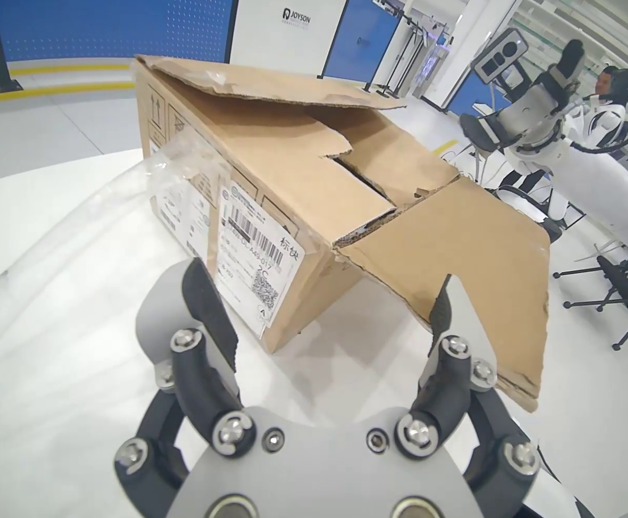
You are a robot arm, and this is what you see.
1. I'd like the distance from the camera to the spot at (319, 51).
~109.4 inches
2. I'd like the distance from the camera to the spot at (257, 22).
~80.3 inches
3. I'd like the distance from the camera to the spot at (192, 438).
~7.6 inches
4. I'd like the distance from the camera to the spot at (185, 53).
~71.7 inches
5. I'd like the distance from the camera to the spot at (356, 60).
~131.1 inches
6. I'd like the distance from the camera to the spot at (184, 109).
~7.1 inches
